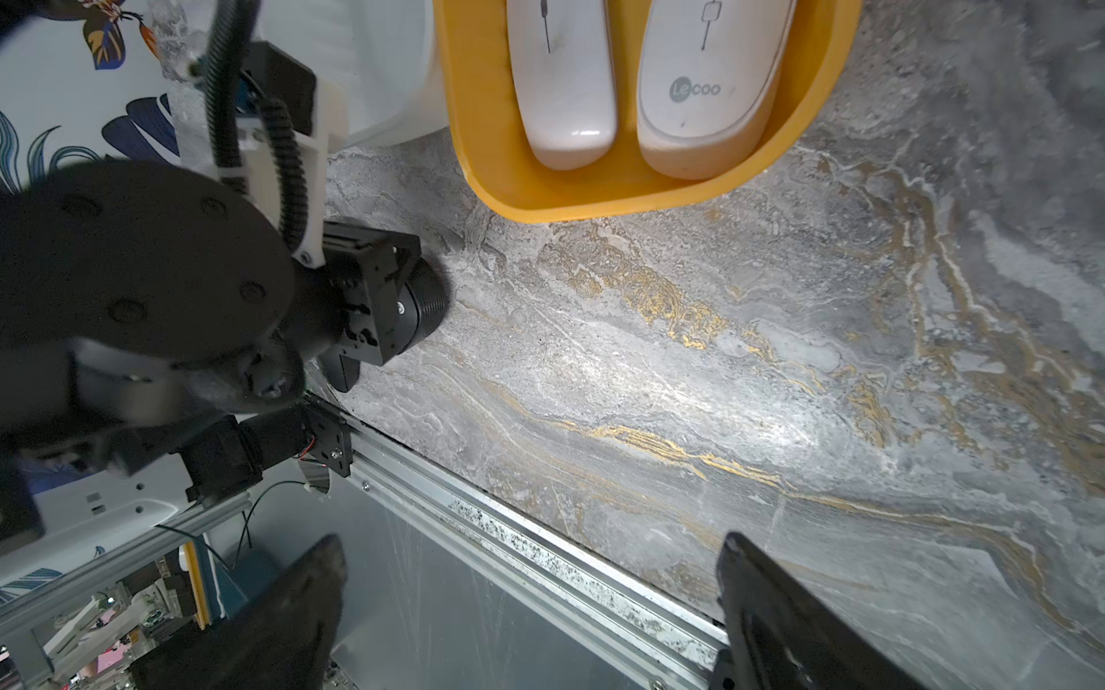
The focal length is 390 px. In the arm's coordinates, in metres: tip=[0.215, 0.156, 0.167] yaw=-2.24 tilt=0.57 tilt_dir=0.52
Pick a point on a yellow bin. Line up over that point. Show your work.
Yellow bin: pixel (531, 192)
Going straight down, the gripper lands at: (680, 365)
Offset right in the picture ~ -0.078 m
Offset up in the picture ~ 0.091 m
Picture right, in the arm's axes = (cos(yaw), sin(yaw)) = (cos(-2.24), sin(-2.24)) = (-0.620, -0.784)
Picture up, in the arm's axes = (-sin(yaw), cos(yaw)) = (0.784, -0.620)
Move = offset right * picture right + offset up * picture up = -0.078 * (-0.620, -0.784) + 0.091 * (0.784, -0.620) = (0.120, 0.005) m
New position = tip + move = (0.215, 0.156) + (0.120, 0.005) = (0.335, 0.161) m
Length of the move = sqrt(0.120**2 + 0.005**2) = 0.120 m
Lined up before the move (within 0.02 m)? 0.120 >= 0.02, so no
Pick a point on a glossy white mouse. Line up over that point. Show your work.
Glossy white mouse: pixel (558, 34)
Going straight down, the gripper lands at: (680, 365)
Offset right in the picture ~ -0.065 m
Offset up in the picture ~ 0.160 m
Picture right, in the arm's axes = (cos(yaw), sin(yaw)) = (cos(-2.24), sin(-2.24)) = (-0.620, -0.784)
Picture up, in the arm's axes = (-sin(yaw), cos(yaw)) = (0.784, -0.620)
Move = offset right * picture right + offset up * picture up = -0.065 * (-0.620, -0.784) + 0.160 * (0.784, -0.620) = (0.166, -0.048) m
New position = tip + move = (0.215, 0.156) + (0.166, -0.048) = (0.381, 0.108) m
Length of the move = sqrt(0.166**2 + (-0.048)**2) = 0.173 m
Lined up before the move (within 0.02 m)? 0.173 >= 0.02, so no
